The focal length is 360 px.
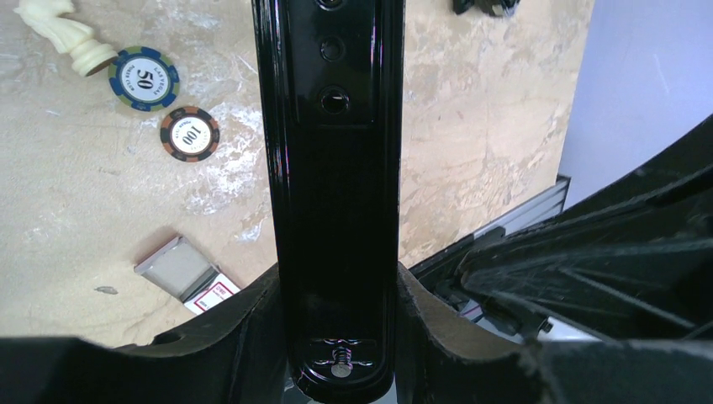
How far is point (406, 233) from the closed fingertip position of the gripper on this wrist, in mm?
310

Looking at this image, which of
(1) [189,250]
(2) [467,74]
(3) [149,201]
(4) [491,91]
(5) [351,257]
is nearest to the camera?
(5) [351,257]

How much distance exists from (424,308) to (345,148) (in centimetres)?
4.5

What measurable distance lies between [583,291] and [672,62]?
554 mm

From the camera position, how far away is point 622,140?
1.903 feet

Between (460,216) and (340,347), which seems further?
(460,216)

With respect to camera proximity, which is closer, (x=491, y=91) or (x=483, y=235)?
(x=491, y=91)

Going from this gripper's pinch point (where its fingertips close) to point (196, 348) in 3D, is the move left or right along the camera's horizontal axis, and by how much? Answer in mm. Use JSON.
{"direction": "left", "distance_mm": 20}

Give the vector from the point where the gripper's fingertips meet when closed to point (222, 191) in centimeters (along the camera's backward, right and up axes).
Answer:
(-14.2, -10.5, 3.5)

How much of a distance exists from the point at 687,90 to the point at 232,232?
622mm

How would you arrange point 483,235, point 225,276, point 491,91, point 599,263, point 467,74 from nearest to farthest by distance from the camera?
point 599,263 → point 225,276 → point 467,74 → point 491,91 → point 483,235

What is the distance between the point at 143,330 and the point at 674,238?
0.34m

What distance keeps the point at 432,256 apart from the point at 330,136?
0.44 metres

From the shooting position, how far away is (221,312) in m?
0.09

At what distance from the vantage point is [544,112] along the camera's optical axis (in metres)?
0.55

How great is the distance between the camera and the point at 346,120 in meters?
0.09

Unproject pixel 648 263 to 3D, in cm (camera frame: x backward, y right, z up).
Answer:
(-12.4, 9.9, -2.0)

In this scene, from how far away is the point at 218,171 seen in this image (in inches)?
11.14

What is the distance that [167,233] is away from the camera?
277 mm

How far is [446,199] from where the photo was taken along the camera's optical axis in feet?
1.56

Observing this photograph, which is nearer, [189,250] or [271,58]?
[271,58]

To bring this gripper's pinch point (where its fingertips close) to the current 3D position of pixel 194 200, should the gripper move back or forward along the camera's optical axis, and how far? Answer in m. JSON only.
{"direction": "forward", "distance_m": 0.132}

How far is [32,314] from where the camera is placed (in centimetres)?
24.2

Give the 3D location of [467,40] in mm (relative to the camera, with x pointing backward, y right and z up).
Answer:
(-394, 116, 180)

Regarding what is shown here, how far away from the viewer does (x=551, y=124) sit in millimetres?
572

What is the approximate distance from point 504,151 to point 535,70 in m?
0.12

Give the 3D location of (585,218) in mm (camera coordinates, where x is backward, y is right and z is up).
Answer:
(-131, 82, -5)
